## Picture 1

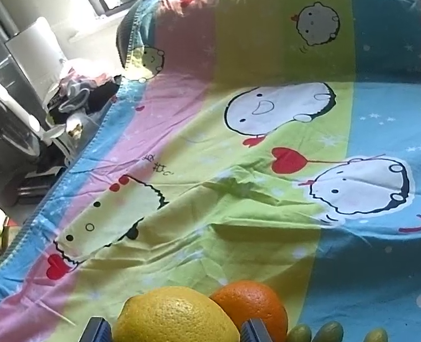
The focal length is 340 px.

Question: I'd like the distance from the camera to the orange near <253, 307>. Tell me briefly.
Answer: Around 20.4 cm.

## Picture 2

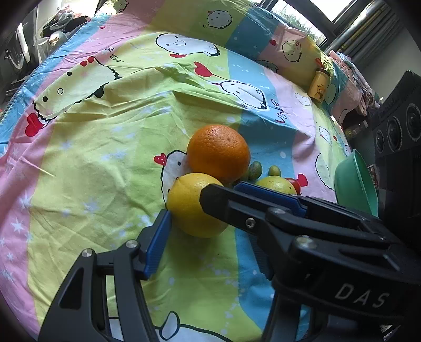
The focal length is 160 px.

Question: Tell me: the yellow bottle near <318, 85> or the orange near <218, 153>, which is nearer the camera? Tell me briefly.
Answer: The nearer one is the orange.

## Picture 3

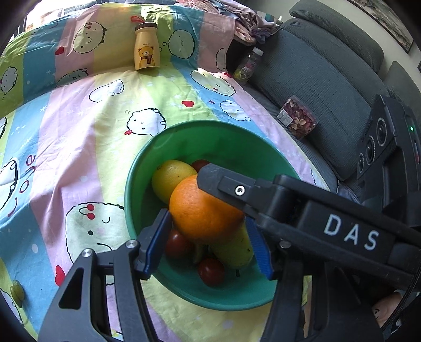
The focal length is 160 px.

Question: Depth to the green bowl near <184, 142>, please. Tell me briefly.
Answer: Roughly 19.1 cm from the viewpoint.

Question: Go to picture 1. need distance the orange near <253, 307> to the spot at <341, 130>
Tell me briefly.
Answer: Somewhere around 27.1 cm.

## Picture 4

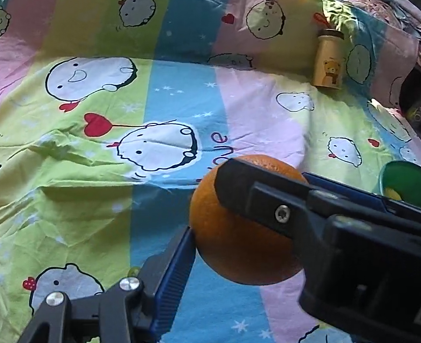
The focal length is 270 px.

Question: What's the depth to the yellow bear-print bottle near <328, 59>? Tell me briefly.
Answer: Close to 50.0 cm.

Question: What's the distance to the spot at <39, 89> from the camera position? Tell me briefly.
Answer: 35.5 cm, roughly.

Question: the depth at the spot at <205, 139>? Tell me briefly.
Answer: 34.4 cm or so.

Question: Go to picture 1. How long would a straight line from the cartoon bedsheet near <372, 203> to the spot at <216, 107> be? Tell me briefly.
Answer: Best guess: 29.7 cm.

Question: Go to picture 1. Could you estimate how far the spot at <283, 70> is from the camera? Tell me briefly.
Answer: It's 54.9 cm away.

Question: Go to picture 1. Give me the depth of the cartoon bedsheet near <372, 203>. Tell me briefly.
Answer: Its depth is about 27.7 cm.

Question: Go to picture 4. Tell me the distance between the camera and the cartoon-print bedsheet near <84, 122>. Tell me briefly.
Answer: Roughly 31.4 cm.

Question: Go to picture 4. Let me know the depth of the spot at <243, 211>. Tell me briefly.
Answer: The depth is 9.1 cm.

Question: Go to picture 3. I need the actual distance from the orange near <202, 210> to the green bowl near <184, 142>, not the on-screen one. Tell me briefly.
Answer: 10.7 cm or so.

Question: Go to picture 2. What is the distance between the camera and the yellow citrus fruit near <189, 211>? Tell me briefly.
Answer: Around 11.1 cm.

